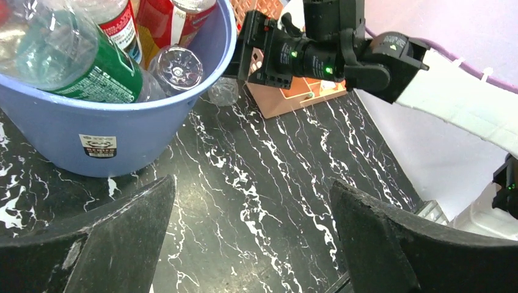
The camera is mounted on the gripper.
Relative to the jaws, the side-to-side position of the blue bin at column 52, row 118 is 16.0cm to the left.
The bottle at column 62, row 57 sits 14.2cm from the gripper's fingertips.
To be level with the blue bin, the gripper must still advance 7.0cm.
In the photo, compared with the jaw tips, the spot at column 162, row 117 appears higher.
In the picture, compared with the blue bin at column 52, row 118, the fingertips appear lower.
